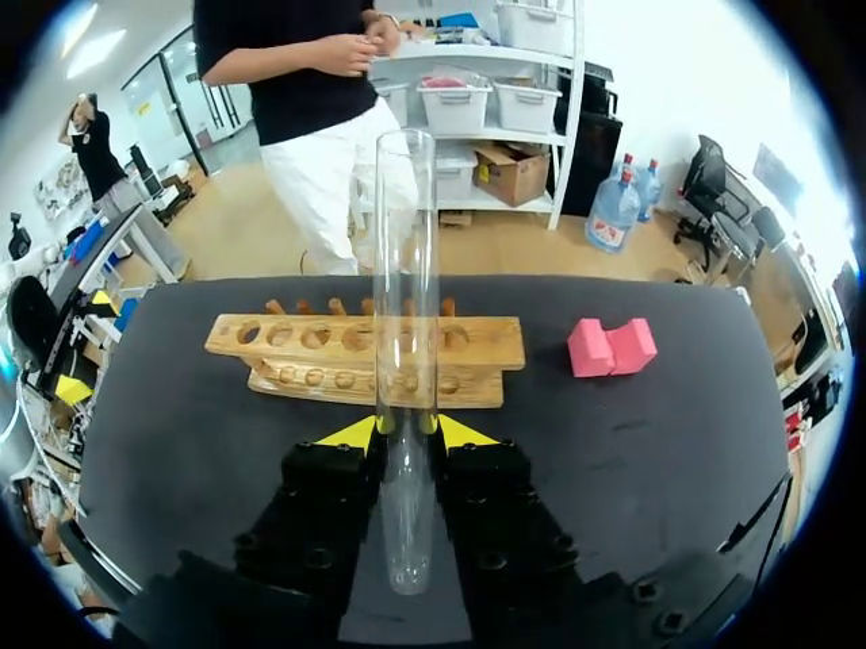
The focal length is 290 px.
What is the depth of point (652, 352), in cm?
19.9
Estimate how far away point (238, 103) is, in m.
2.341
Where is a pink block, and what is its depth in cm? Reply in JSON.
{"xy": [590, 352], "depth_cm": 21.2}
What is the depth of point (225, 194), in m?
2.378
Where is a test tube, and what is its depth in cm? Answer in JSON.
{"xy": [407, 222], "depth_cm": 9.3}
